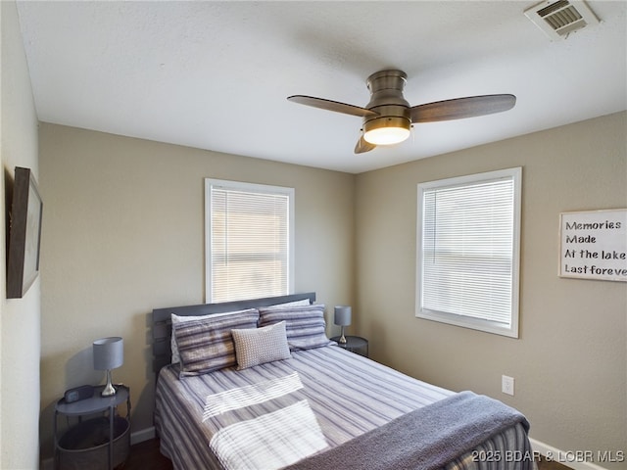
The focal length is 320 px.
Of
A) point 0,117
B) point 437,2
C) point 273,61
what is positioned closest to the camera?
point 0,117

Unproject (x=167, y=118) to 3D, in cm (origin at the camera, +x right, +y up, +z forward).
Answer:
(-99, 79, 218)

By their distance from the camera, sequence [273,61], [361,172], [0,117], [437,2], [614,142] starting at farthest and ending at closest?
[361,172], [614,142], [273,61], [437,2], [0,117]

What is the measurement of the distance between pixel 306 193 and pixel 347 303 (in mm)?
1426

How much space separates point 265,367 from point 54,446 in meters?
1.44

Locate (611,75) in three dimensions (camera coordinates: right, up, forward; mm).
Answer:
(1494, 797, 1610)

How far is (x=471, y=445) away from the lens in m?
1.51

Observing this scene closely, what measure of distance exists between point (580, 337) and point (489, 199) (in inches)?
46.6

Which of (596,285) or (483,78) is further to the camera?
(596,285)

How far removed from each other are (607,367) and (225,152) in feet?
10.9

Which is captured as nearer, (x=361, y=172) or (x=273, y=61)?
(x=273, y=61)

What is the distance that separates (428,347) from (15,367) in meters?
3.04

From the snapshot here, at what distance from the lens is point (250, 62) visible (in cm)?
150

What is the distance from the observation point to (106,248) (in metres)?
2.45

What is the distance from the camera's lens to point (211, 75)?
5.32ft

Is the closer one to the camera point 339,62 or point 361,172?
point 339,62

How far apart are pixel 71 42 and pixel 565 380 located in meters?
3.47

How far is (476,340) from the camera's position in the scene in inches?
110

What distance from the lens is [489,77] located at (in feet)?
5.36

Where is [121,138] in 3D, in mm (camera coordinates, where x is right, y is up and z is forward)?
(-1503, 757, 2523)

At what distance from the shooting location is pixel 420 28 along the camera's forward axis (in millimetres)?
1269

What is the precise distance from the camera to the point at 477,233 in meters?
2.82

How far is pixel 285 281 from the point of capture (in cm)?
342
